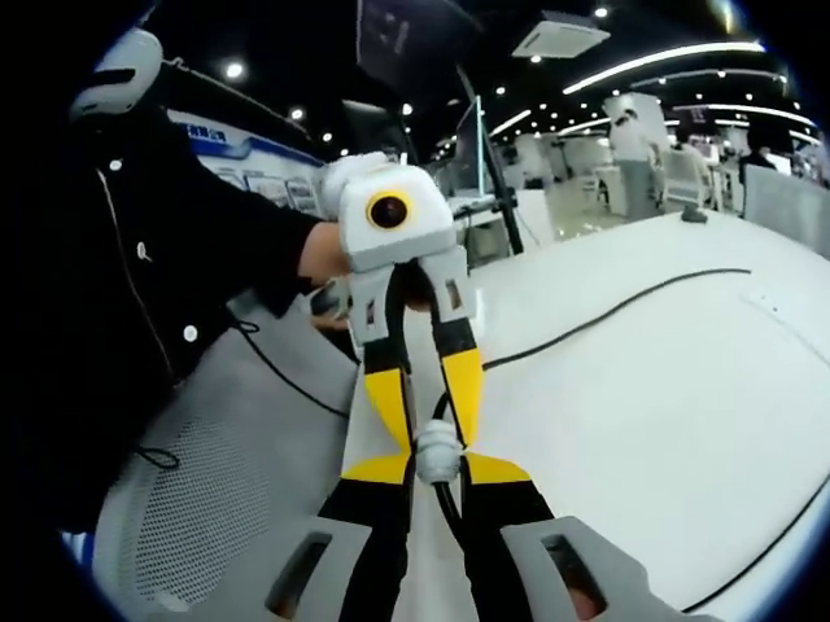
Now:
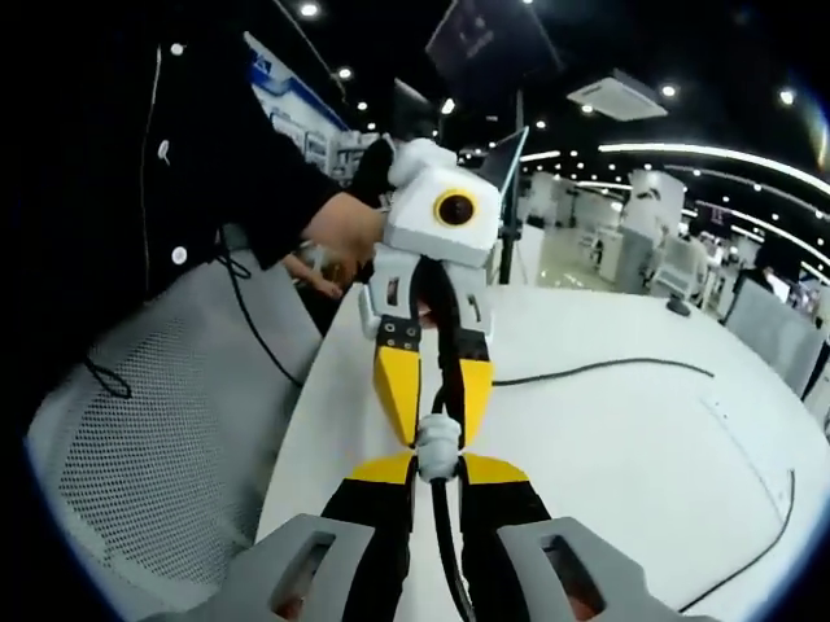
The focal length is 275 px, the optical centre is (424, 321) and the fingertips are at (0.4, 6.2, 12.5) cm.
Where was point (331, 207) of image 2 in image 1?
[314, 243]
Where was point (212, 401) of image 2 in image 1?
[267, 453]
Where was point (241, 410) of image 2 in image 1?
[298, 454]
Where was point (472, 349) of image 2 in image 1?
[455, 341]
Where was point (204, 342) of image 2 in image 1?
[243, 403]
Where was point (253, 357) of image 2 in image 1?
[293, 403]
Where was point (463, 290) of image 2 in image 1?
[441, 280]
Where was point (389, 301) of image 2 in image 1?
[369, 325]
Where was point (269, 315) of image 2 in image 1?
[295, 360]
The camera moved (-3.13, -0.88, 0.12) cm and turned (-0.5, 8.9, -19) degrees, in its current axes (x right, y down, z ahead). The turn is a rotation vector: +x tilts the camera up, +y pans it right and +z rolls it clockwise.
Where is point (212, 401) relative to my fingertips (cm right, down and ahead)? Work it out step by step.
Same point in image 1: (267, 453)
Lens distortion: too large to triangulate
Estimated depth ≈ 18.0 cm
Right of the camera ≈ -18.6 cm
Down from the camera ≈ 7.0 cm
From the fingertips = (right, down, depth) - fingertips = (-18.6, 7.0, 18.0) - (0.4, 6.2, 12.5) = (-19.0, 0.8, 5.5) cm
Is that point where the fingertips would close? no
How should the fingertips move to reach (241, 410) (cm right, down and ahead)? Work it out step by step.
Same point in image 1: (298, 454)
Lens distortion: too large to triangulate
Estimated depth ≈ 21.0 cm
Right of the camera ≈ -17.5 cm
Down from the camera ≈ 8.5 cm
From the fingertips = (right, down, depth) - fingertips = (-17.5, 8.5, 21.0) - (0.4, 6.2, 12.5) = (-17.9, 2.3, 8.5) cm
Is that point where the fingertips would close? no
